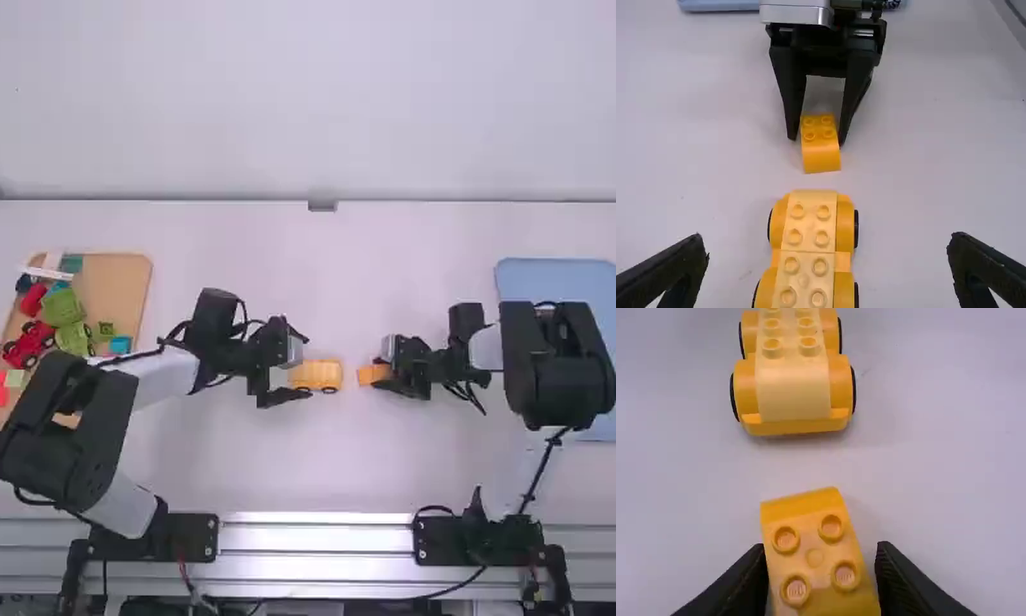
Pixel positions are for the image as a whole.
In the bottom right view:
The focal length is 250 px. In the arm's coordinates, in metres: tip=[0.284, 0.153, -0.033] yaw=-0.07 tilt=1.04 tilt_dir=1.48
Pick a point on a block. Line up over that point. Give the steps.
Block: at (815, 559)
Spot straight below the gripper: (823, 557)
Error right in the picture ≈ -0.003 m
Error up in the picture ≈ -0.002 m
Picture right, in the arm's axes = (cos(yaw), sin(yaw)) = (cos(-0.07), sin(-0.07)) = (0.998, -0.070)
Picture up, in the arm's axes = (-sin(yaw), cos(yaw)) = (0.070, 0.998)
Move = error right × picture right + error up × picture up = -0.003 × (0.998, -0.070) + (-0.002) × (0.070, 0.998) = (-0.003, -0.002) m
Target = tip + move = (0.284, 0.153) + (-0.003, -0.002) = (0.281, 0.151) m
Distance to move = √((-0.003)² + (-0.002)²) = 0.004 m
Already lined up (within 0.02 m)? 0.004 < 0.02, so yes
